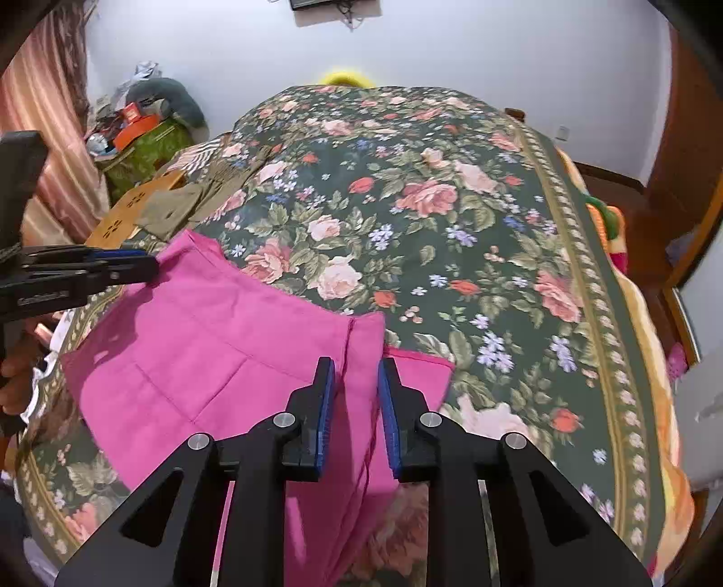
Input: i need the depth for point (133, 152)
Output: Around 98.5 cm.
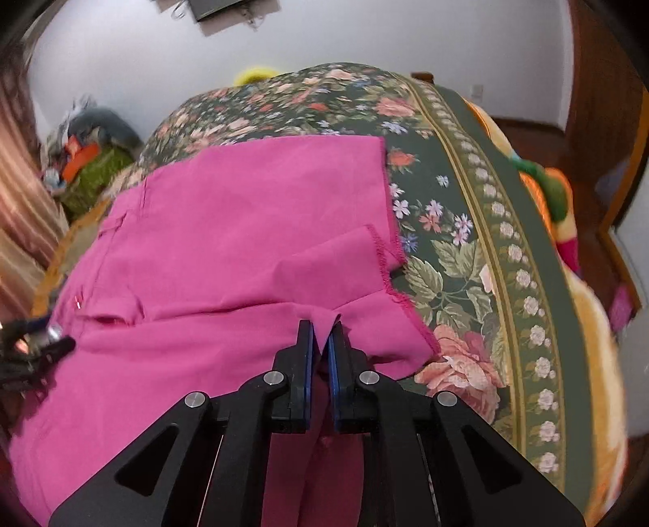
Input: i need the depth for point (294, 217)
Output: Around 16.8 cm.
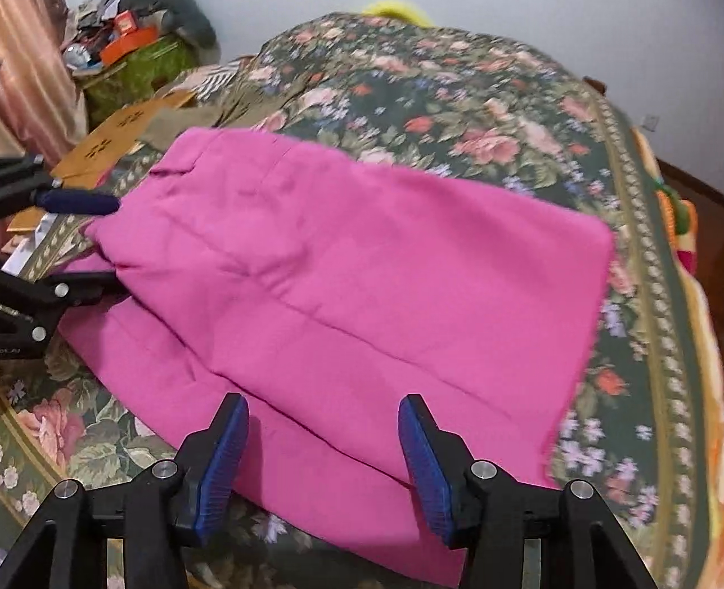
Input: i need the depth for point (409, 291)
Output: Around 18.0 cm.
